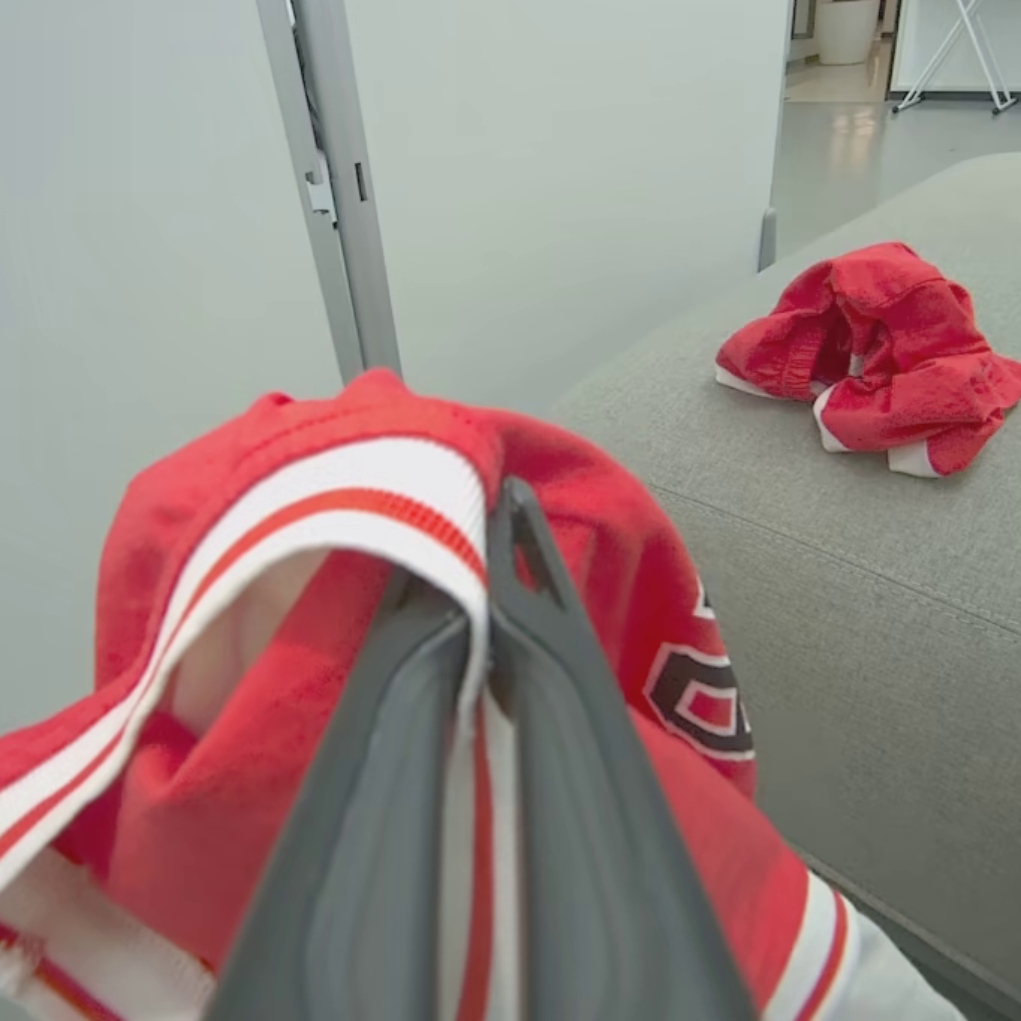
8.5 centimetres wide hole, the red garment near (866, 346) pass or not
Answer:
no
Estimate depth: the red garment near (866, 346). Don't use digits.
Answer:
forty-five centimetres
